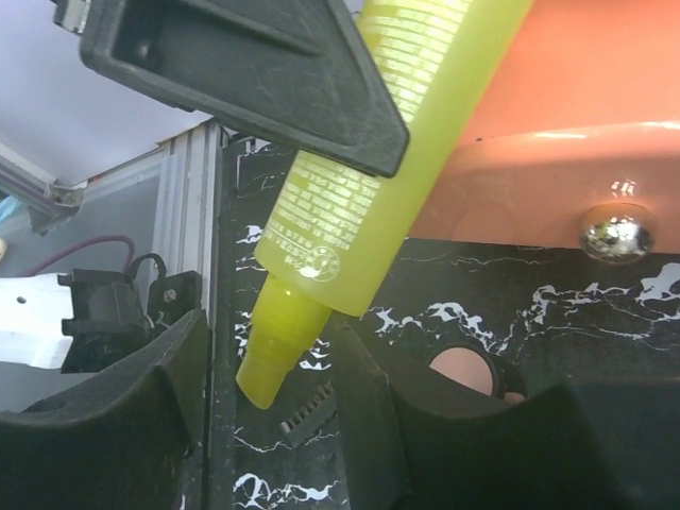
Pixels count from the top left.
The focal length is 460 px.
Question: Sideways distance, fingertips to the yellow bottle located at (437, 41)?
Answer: 4.3 cm right

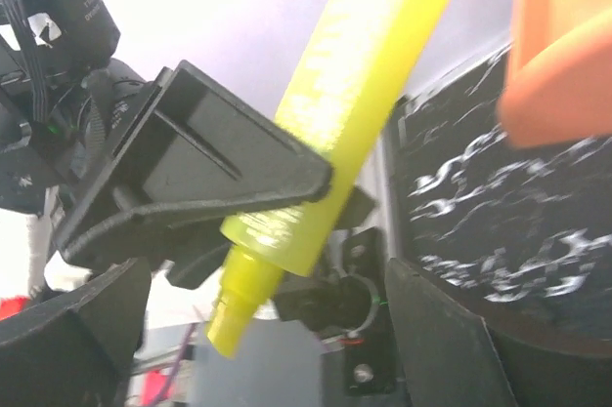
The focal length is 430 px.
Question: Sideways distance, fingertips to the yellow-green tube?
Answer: 4.2 cm right

